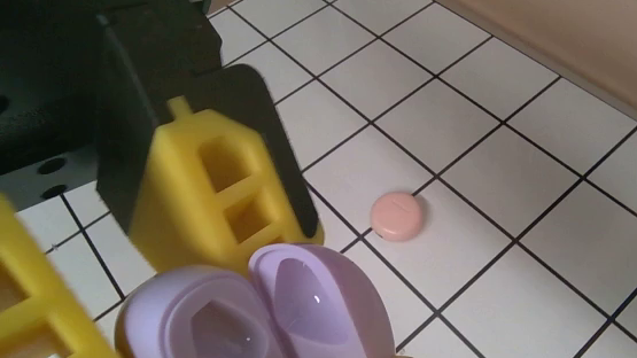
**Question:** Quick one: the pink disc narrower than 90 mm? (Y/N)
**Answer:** Y

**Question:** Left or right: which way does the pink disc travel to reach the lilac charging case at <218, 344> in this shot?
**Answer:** left

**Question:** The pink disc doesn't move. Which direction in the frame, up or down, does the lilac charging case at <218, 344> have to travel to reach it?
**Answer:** up

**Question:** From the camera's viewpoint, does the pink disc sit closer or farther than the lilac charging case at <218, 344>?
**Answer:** farther

